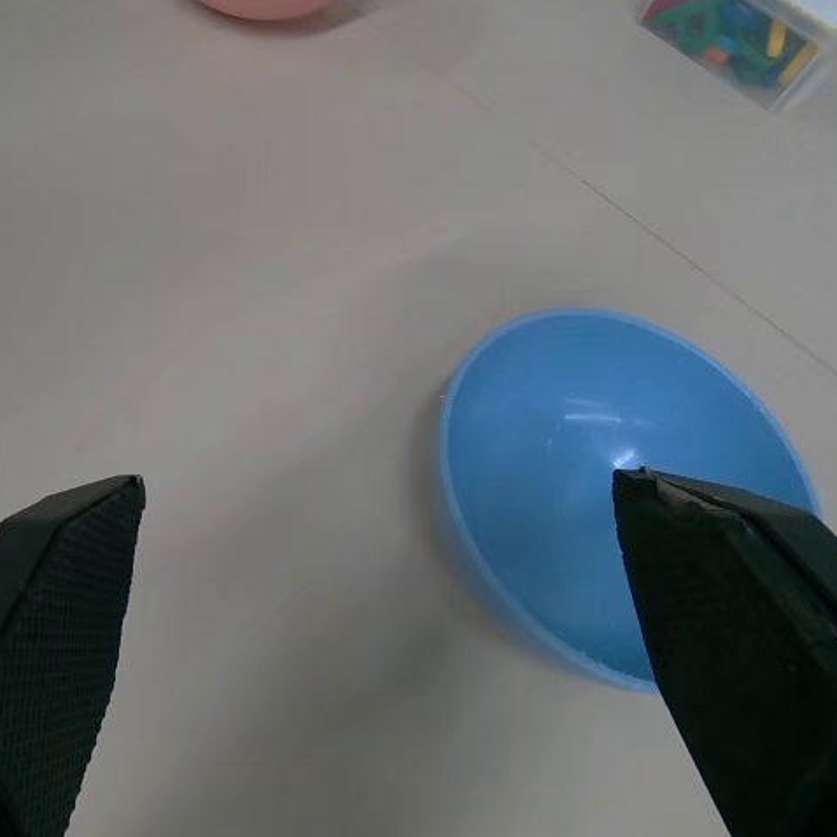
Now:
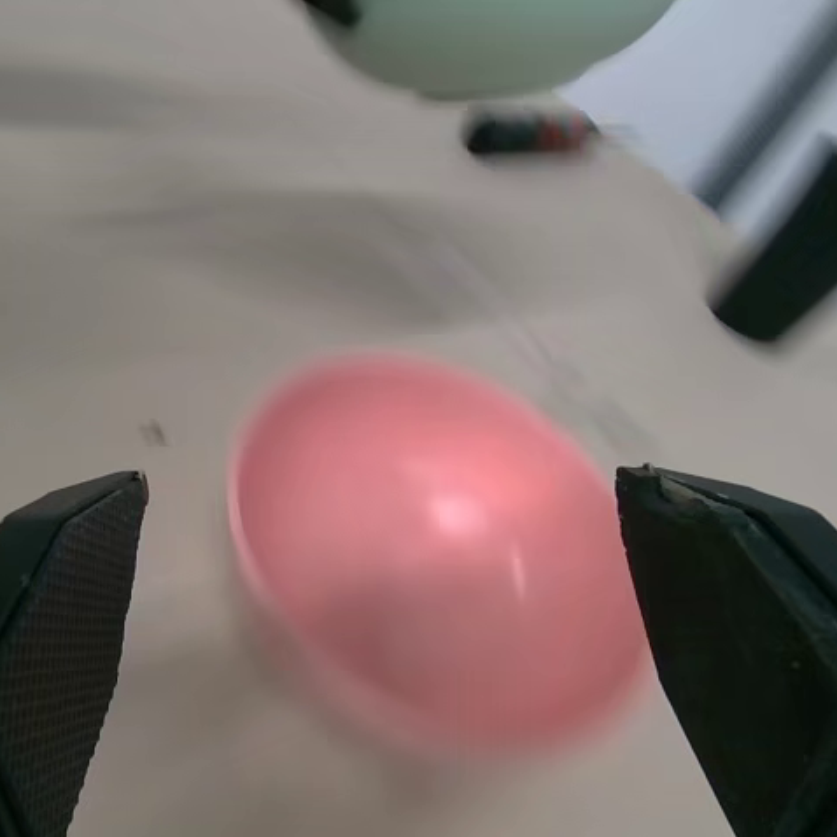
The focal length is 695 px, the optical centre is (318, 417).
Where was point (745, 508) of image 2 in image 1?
on the gripper
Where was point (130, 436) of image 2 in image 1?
out of view
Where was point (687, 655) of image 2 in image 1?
on the gripper
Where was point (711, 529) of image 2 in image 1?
on the gripper
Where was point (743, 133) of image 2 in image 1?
out of view
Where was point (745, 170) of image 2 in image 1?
out of view
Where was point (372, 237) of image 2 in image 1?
out of view
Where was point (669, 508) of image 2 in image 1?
on the gripper
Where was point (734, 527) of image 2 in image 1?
on the gripper
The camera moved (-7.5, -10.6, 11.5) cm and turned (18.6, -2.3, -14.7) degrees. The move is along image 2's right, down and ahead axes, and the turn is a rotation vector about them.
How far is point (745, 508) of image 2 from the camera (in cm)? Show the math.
In image 1: it moves with the camera, so can't triangulate
Estimated depth ≈ 7.5 cm
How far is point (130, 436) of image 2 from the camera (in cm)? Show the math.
In image 1: out of view, so can't triangulate
Estimated depth ≈ 25.2 cm
